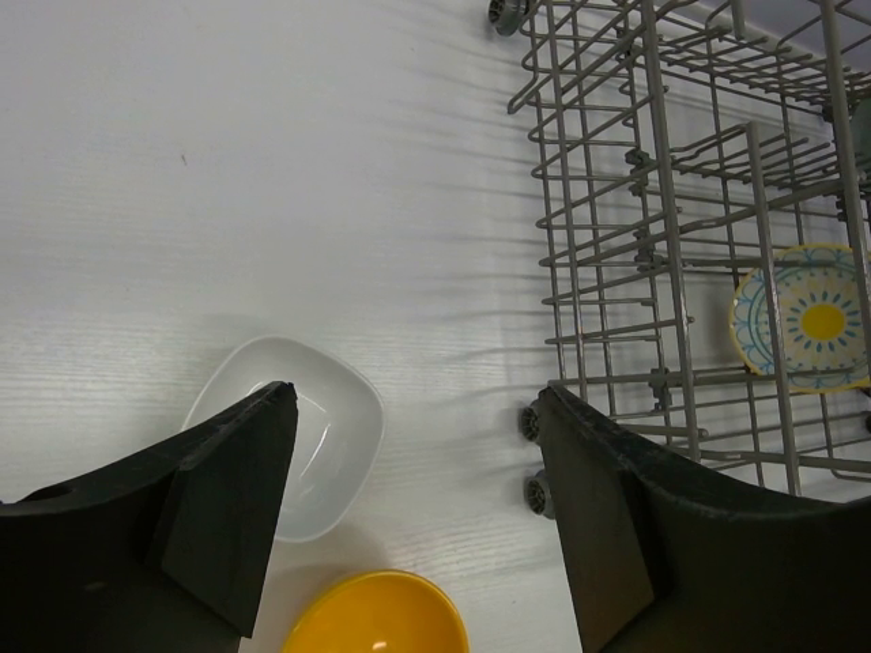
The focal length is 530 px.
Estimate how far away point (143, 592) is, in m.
0.074
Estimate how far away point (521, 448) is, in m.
0.404
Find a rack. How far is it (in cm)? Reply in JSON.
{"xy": [658, 354], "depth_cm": 45.0}
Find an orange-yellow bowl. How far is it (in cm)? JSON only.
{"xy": [376, 611], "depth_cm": 31.5}
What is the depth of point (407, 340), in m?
0.376
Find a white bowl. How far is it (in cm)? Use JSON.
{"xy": [340, 431], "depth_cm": 33.6}
